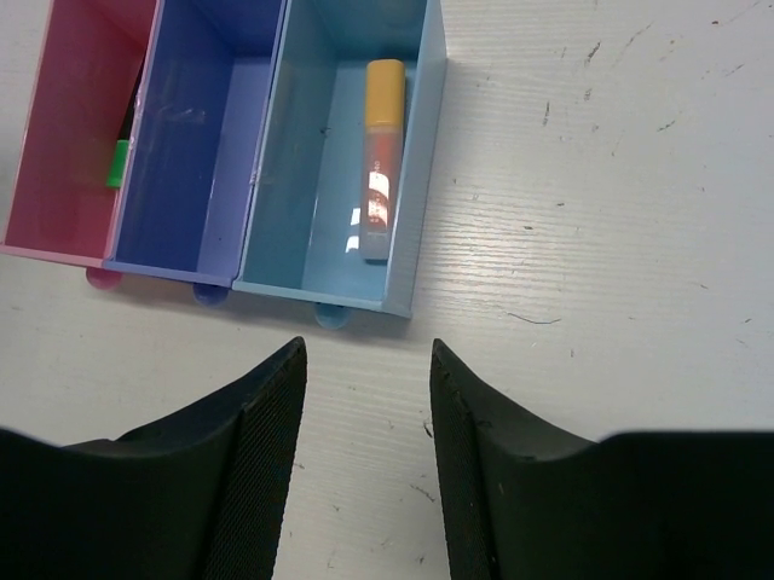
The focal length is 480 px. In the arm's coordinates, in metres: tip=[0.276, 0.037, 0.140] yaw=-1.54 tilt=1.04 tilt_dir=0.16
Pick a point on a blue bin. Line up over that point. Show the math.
Blue bin: at (302, 256)
Going straight down, the gripper lands at: (424, 357)
Error right in the image ≈ -0.072 m
Error up in the image ≈ 0.060 m
Image right, in the arm's axes = (cos(yaw), sin(yaw)) = (cos(-1.54), sin(-1.54)) = (0.031, -1.000)
Image up, in the arm's axes = (-sin(yaw), cos(yaw)) = (1.000, 0.031)
Move = error right × image right + error up × image up = -0.072 × (0.031, -1.000) + 0.060 × (1.000, 0.031) = (0.058, 0.074) m
New position = tip + move = (0.276, 0.037) + (0.058, 0.074) = (0.334, 0.111) m
Length of the move = √(0.058² + 0.074²) = 0.094 m
Lined up before moving (within 0.02 m)? 0.094 ≥ 0.02, so no
